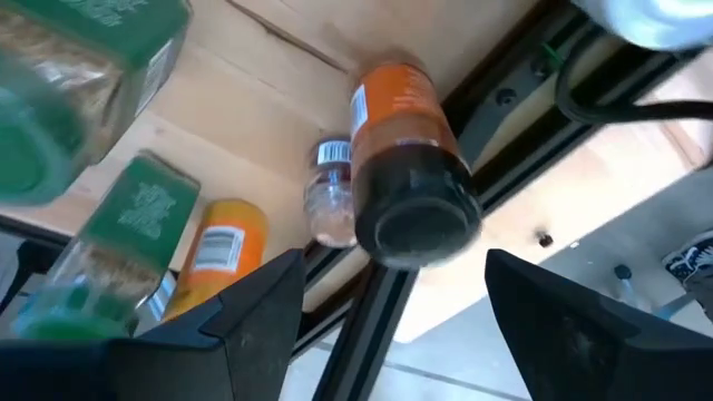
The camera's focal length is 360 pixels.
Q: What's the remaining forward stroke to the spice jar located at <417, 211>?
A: 1.6 cm or so.
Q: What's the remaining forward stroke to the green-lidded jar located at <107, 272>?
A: 4.9 cm or so.
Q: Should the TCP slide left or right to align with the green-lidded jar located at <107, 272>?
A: left
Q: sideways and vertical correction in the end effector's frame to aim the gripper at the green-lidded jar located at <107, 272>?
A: Move 13.1 cm left and 3.4 cm down.
